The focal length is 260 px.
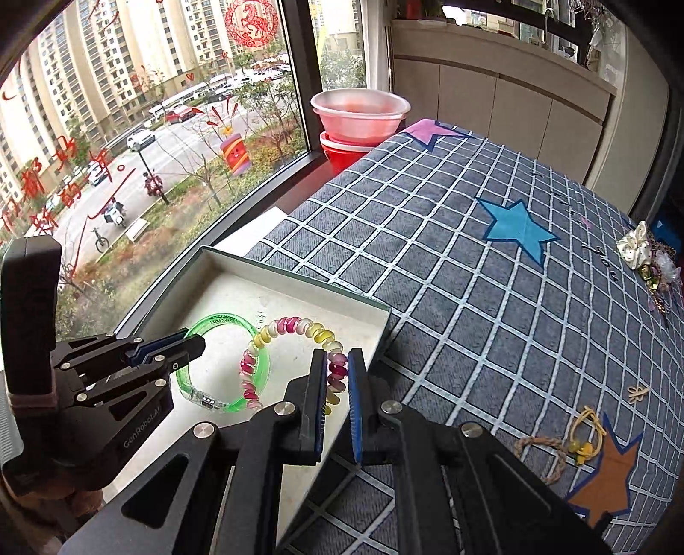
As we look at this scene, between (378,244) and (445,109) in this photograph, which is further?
(445,109)

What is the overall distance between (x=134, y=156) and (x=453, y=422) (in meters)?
0.924

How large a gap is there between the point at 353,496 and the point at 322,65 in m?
1.382

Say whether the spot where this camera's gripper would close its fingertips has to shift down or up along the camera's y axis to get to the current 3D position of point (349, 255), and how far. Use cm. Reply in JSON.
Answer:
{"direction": "up", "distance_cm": 7.4}

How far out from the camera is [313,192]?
3.982 feet

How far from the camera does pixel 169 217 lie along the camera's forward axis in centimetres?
74.7

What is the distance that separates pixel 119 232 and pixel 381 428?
89.7 centimetres

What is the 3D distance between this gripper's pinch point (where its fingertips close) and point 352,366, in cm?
2.4

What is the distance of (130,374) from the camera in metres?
0.113

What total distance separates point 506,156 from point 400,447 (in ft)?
1.795

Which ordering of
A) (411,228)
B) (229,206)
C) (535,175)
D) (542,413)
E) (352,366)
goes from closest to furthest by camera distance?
(352,366), (542,413), (411,228), (535,175), (229,206)

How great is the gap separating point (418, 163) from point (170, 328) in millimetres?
407

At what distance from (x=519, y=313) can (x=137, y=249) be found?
38.40 inches

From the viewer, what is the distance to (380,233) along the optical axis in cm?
28.3

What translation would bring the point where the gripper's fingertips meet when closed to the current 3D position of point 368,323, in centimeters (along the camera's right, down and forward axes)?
(2.7, -1.0, 8.9)

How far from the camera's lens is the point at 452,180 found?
1.094 feet

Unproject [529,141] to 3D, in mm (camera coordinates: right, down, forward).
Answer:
(952, -737, 858)

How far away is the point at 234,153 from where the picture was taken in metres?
0.839

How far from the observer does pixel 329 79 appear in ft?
3.104

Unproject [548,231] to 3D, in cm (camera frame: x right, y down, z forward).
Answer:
(29.2, -8.2, 26.5)

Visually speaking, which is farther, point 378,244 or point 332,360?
point 378,244

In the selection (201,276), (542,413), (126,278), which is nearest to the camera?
(542,413)

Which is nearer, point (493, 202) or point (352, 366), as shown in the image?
point (352, 366)

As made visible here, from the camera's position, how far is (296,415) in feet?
0.249

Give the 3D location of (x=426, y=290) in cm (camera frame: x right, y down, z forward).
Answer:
(8.5, -0.1, 23.5)

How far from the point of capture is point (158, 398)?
0.109 metres

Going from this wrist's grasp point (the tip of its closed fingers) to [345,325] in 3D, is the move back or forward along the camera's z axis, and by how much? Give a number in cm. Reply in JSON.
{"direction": "forward", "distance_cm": 9.2}
